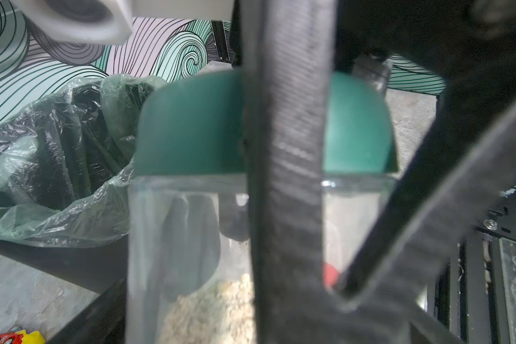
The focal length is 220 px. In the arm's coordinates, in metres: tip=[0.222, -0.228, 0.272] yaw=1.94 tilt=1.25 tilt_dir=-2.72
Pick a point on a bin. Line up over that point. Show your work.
Bin: pixel (36, 224)
Where the gripper would land: below the picture
Gap right in the picture ≈ -0.143 m
Gap up in the picture ≈ 0.041 m
Picture right, in the arm's axes = (cos(yaw), sin(yaw)) = (cos(1.94), sin(1.94)) = (-0.361, 0.933)
Picture up, in the arm's axes = (-sin(yaw), cos(yaw)) = (-0.933, -0.361)
Move = gap right × picture right + gap up × picture up = -0.143 × (-0.361, 0.933) + 0.041 × (-0.933, -0.361) = (0.013, -0.148) m
Target = tip + move = (0.222, -0.228) + (0.013, -0.148) = (0.235, -0.376) m
Distance to move = √(0.013² + (-0.148)²) = 0.149 m
Lined up to begin with (within 0.02 m)? 0.149 ≥ 0.02, so no
